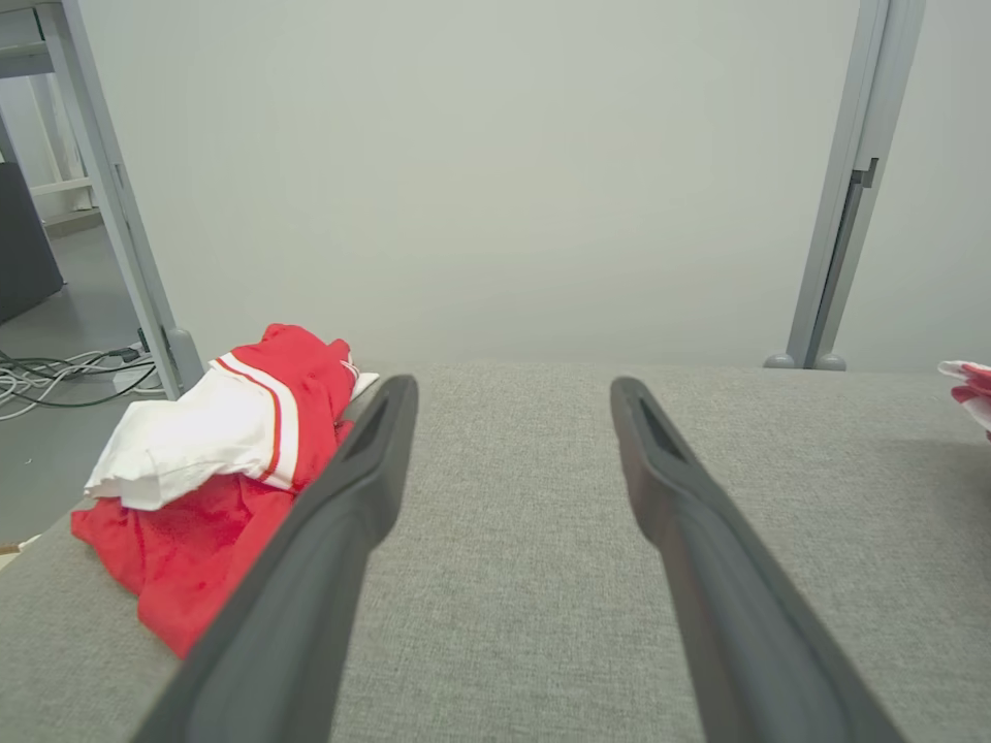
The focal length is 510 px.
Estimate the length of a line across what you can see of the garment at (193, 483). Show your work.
Actual size ≈ 18.4 cm
Edges: (121, 582), (305, 331)
Size in the image = sqrt((305 - 121)^2 + (582 - 331)^2) = 311 px
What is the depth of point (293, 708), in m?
0.054
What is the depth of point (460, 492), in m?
0.285
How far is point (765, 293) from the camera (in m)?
0.666
